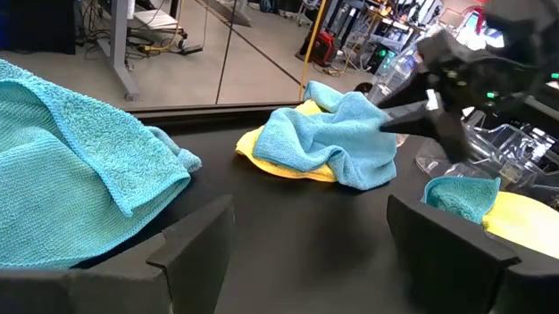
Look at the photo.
### Need depth of point (x=337, y=103) from the camera.
1.5ft

### Report the depth value at point (x=479, y=167).
1.5ft

### what is distance of point (x=231, y=66) to the camera
9.2ft

### Compute the depth of point (x=409, y=18) in camera coordinates.
11.4ft

### Is distance camera to point (x=258, y=37) smaller than 20ft?
Yes

### Depth estimate for point (x=362, y=45), please.
12.6ft

### What's the 3D distance point (x=337, y=103) to point (x=258, y=37)?
12.6ft

### Depth to point (x=281, y=103), please.
1.6ft

